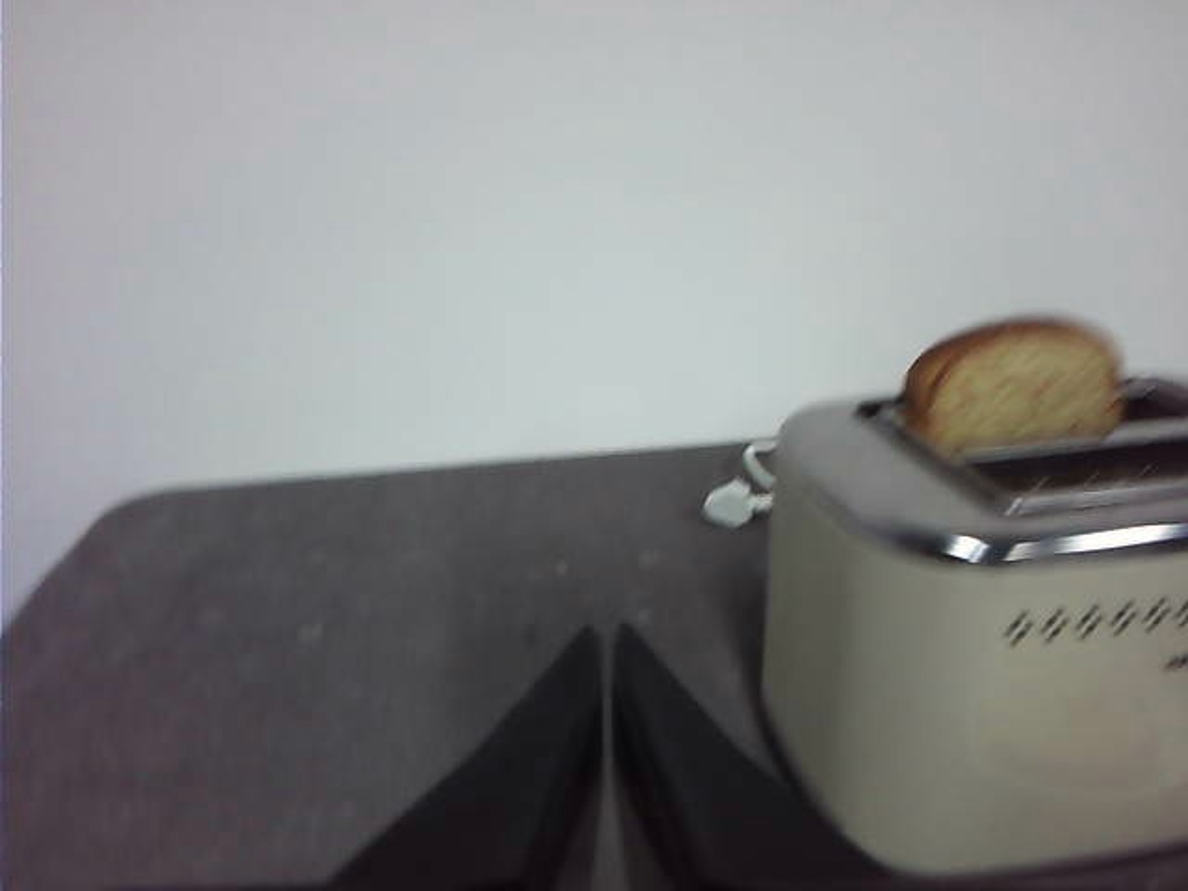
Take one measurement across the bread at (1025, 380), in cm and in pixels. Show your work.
Physical span ≈ 9.8 cm
Endpoints: (905, 396), (1117, 369)
Span in pixels = √((1117 − 905)² + (396 − 369)²) = 214 px
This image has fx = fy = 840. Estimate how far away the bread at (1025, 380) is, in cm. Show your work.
Distance = focal length × physical span ÷ span in pixels = 840 × 9.8 ÷ 214 = 38.5 cm
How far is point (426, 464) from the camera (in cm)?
79.2
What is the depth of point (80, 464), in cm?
73.5
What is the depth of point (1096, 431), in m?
0.40
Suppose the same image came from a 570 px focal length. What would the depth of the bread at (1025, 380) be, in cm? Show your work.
Distance = focal length × physical span ÷ span in pixels = 570 × 9.8 ÷ 214 = 26.1 cm
